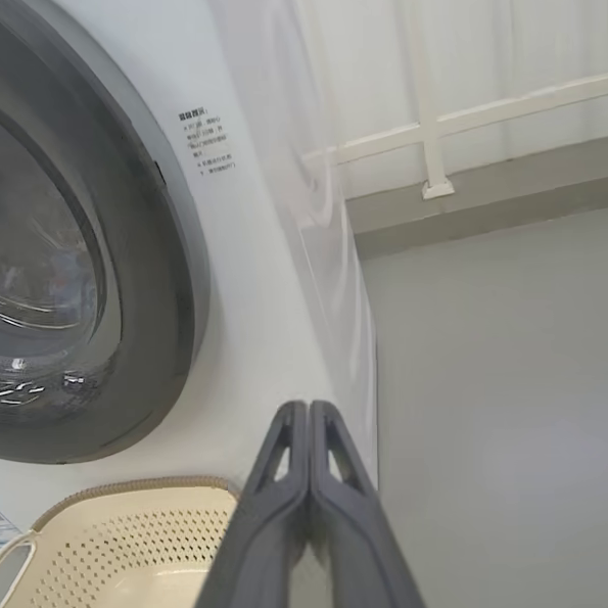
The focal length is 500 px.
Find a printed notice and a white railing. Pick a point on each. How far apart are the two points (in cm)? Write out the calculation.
Printed notice: at (204, 129), depth ≈ 35.1 cm
White railing: at (436, 124), depth ≈ 103.9 cm
Difference across the image ≈ 48.3 cm
Depth difference = 103.9 - 35.1 = 68.8 cm
Distance = √(difference across the image² + depth difference²) = √(48.3² + 68.8²) = 84.1 cm
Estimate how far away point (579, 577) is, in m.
0.460
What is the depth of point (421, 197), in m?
1.113
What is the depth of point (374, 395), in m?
0.704
